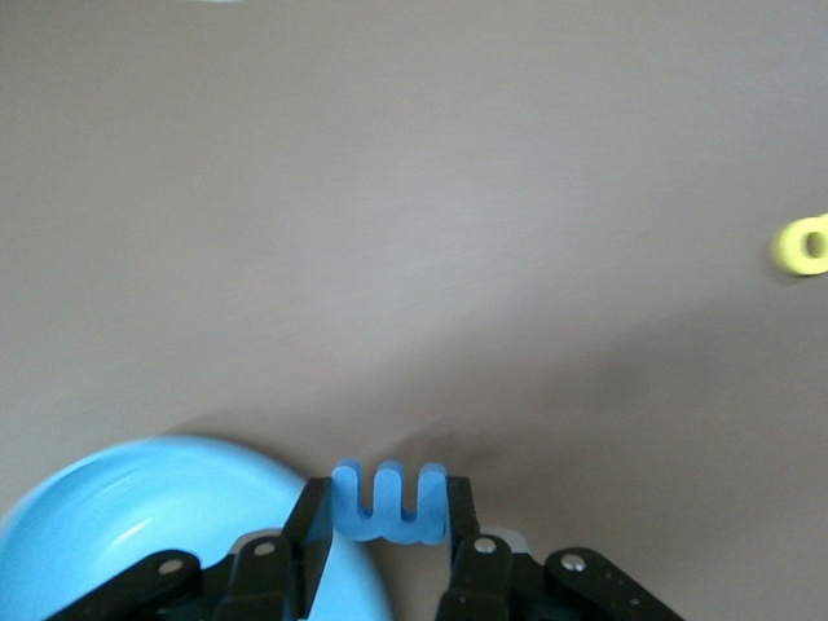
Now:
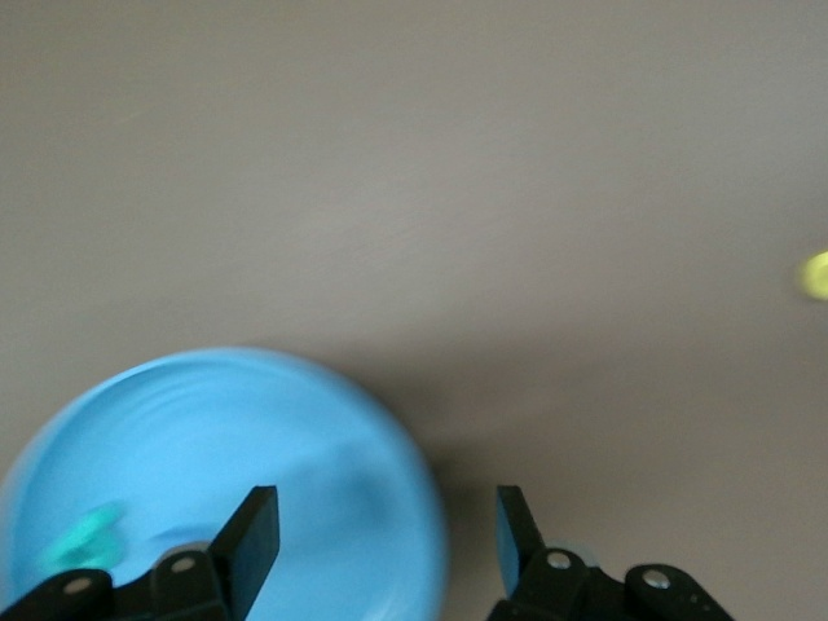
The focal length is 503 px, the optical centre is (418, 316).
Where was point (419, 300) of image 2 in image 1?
[342, 353]
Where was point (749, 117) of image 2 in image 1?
[676, 84]
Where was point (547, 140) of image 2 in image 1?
[448, 159]
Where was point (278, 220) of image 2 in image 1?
[192, 295]
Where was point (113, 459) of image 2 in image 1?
[70, 556]
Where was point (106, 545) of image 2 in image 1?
out of view
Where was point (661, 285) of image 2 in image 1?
[606, 292]
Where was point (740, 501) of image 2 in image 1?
[749, 528]
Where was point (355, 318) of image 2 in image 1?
[280, 382]
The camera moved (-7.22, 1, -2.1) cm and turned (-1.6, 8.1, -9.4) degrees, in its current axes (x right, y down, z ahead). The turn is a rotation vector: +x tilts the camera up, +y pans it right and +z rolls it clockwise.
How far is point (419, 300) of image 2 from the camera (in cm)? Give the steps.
Same point in image 1: (342, 353)
Lens distortion: small
Without the rotation = (342, 353) rotated by (1.6, -8.1, 9.4) degrees = (264, 321)
Parallax in x = 264 - 419 = -155 px
Pixels from centre = 264 - 418 = -154 px
Depth = (focal length * move right - pixels from centre * move ahead) / parallax = (503 * (-7.22) - (-154) * (-2.1)) / (-155) = (-3631.66 - 323.4) / (-155) = -3955.06 / (-155) = 25.5 cm
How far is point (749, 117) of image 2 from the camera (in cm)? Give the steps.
Same point in image 1: (676, 84)
Lens distortion: small
Without the rotation = (676, 84) rotated by (1.6, -8.1, 9.4) degrees = (627, 120)
Parallax in x = 627 - 749 = -122 px
Pixels from centre = 627 - 418 = 209 px
Depth = (focal length * move right - pixels from centre * move ahead) / parallax = (503 * (-7.22) - 209 * (-2.1)) / (-122) = (-3631.66 - (-438.9)) / (-122) = -3192.76 / (-122) = 26.2 cm
